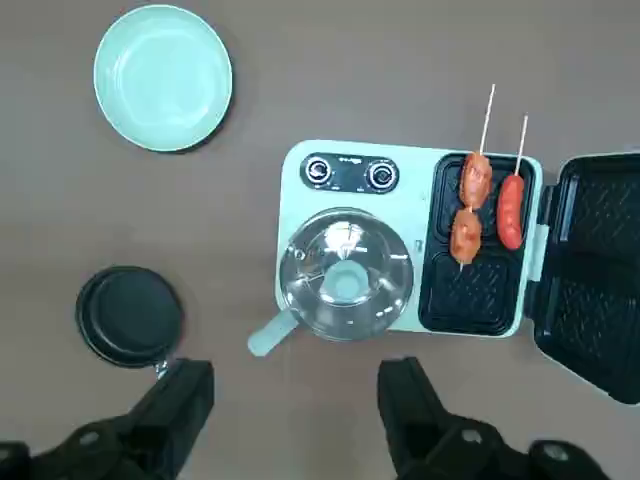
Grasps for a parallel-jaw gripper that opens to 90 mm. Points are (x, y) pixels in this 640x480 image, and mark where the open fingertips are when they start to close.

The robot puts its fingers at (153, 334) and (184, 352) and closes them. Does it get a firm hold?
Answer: Yes

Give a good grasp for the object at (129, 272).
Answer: [[96, 266], [111, 288]]

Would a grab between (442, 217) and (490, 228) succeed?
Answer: Yes

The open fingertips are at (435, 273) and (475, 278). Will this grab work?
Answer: No

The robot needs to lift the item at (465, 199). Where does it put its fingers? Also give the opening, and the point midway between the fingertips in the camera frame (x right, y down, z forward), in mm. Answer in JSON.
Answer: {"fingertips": [[445, 219], [486, 225]], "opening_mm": 58, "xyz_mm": [195, -29, 528]}

